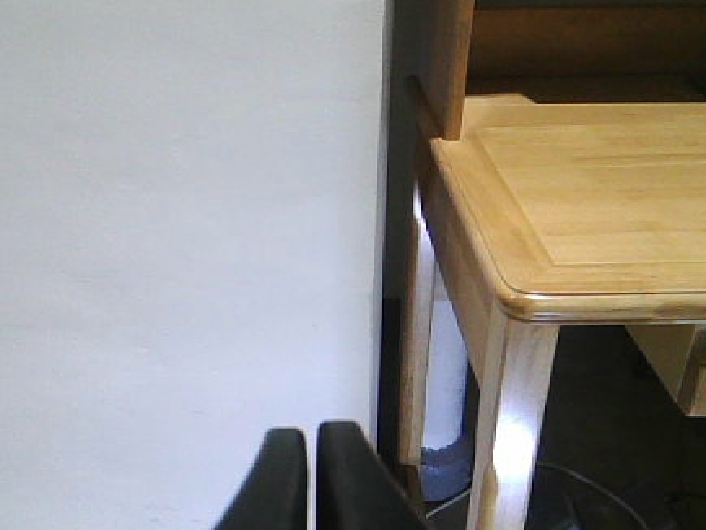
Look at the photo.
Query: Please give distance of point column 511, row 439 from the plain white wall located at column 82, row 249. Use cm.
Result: 47.8
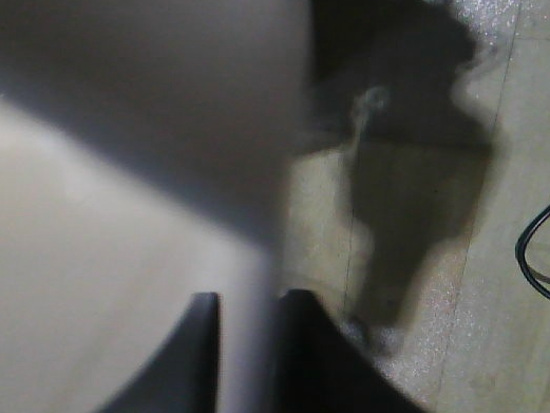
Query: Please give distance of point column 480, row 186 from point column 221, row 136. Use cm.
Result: 45.7
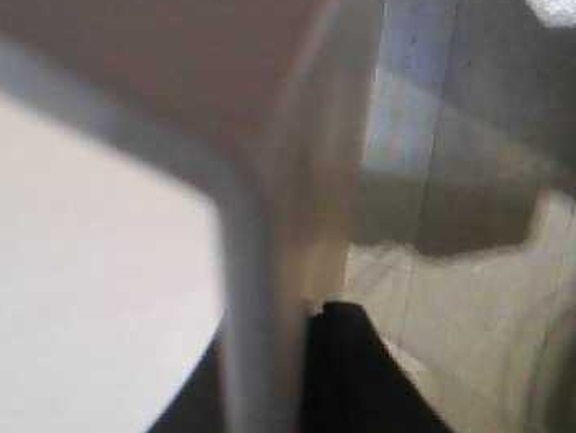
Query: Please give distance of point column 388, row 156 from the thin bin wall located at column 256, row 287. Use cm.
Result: 61.6
